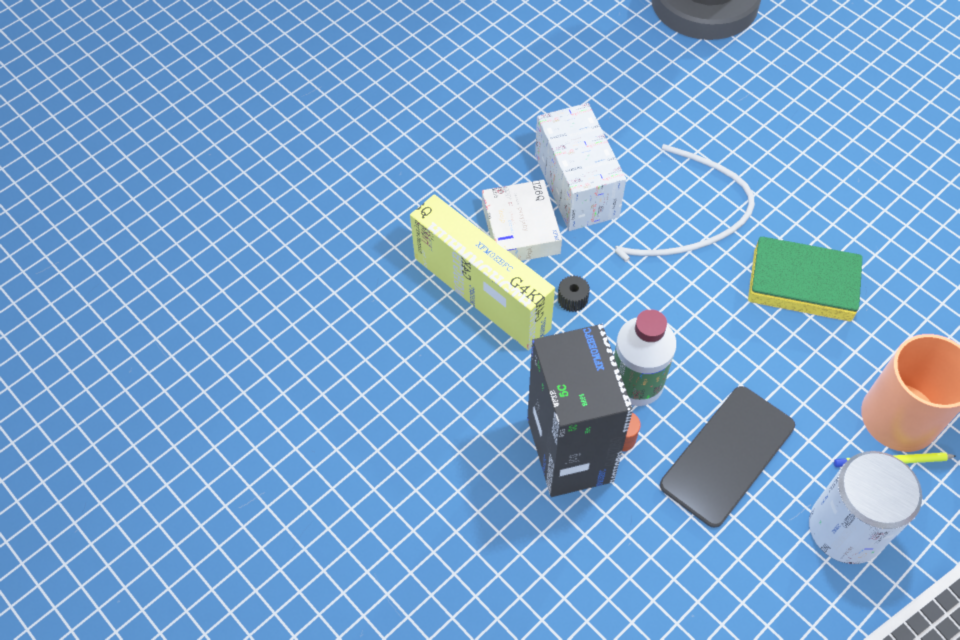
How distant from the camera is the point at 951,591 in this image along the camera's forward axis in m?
0.982

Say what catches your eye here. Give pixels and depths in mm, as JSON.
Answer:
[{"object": "box", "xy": [482, 271], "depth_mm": 1085}]

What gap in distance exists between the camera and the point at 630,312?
1.158 metres

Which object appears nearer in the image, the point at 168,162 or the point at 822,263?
the point at 822,263

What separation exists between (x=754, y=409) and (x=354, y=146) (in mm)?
572

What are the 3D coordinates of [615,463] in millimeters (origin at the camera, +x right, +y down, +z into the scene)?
(131, 139, 1011)

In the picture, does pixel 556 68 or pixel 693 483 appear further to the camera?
pixel 556 68

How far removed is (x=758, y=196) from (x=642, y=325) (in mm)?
327

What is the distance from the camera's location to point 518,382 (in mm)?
1116

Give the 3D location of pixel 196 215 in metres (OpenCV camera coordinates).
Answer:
(-0.335, -0.124, 1.233)

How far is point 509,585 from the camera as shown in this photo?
1.005 m

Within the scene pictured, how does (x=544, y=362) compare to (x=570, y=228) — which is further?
(x=570, y=228)

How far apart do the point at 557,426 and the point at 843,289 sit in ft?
1.371

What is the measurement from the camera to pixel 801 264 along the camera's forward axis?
1.155 m

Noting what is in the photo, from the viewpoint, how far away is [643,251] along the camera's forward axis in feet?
3.907

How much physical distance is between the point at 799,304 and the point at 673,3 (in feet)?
1.501

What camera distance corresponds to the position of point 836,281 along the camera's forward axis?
114.3 cm

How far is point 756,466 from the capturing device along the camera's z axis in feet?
3.461
